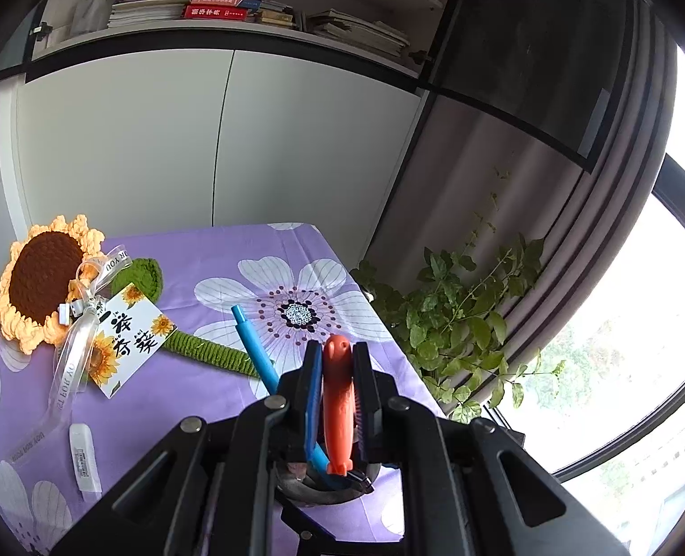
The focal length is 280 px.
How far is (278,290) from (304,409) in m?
0.30

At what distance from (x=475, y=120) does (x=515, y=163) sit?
0.560 feet

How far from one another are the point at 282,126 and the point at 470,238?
1.595ft

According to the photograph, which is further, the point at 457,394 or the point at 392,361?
the point at 457,394

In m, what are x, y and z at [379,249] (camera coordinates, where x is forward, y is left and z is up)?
(1.006, -0.137, 0.105)

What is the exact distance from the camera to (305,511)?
171mm

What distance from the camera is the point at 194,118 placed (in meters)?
0.43

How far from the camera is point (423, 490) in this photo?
0.147 feet

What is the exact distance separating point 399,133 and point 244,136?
1.429 feet

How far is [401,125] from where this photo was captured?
0.69 meters

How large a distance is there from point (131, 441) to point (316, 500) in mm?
185

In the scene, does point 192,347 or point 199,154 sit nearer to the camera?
point 192,347

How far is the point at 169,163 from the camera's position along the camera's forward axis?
471 millimetres

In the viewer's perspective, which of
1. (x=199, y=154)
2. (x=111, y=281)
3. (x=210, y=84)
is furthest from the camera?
(x=199, y=154)

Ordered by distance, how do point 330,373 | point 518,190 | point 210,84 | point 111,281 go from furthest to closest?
point 518,190
point 210,84
point 111,281
point 330,373

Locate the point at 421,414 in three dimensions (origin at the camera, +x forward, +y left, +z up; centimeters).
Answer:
(7.2, -2.4, -4.1)

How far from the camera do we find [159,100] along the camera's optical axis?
365mm

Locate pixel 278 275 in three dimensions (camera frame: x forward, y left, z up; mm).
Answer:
(387, 92, 4)

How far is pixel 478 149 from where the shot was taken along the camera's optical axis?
609 mm

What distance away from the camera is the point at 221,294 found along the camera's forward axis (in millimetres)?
328

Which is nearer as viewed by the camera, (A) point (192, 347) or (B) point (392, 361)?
(A) point (192, 347)

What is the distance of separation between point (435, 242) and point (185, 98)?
758mm

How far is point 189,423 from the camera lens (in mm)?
65
